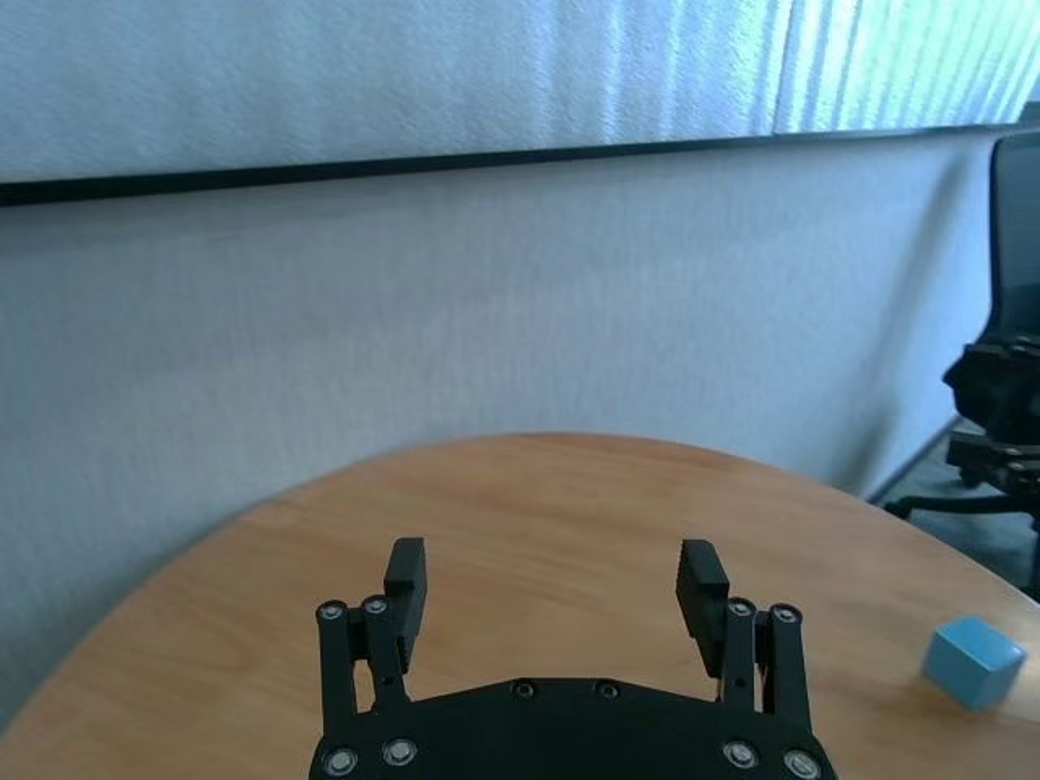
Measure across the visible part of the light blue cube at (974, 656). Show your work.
True size ≈ 4.4 cm
Edges: (950, 696), (993, 627)
Size in the image = √((993 - 950)² + (696 - 627)²) = 81 px
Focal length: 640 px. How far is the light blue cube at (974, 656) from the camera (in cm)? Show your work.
Distance from the camera = focal length × true size / size in the image = 640 × 4.4 / 81 = 34.8 cm
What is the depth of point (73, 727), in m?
0.321
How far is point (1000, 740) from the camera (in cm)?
31.5
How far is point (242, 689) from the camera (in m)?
0.342
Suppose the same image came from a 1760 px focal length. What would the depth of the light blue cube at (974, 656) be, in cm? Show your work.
Distance from the camera = focal length × true size / size in the image = 1760 × 4.4 / 81 = 95.6 cm
